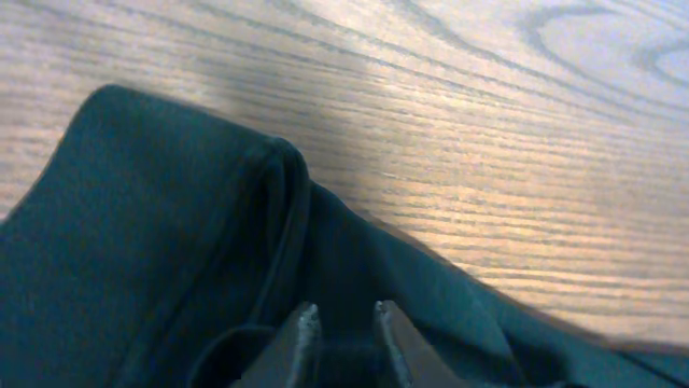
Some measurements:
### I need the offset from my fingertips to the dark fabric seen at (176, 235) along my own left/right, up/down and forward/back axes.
left: 6.3 cm, up: 0.1 cm and forward: 3.9 cm

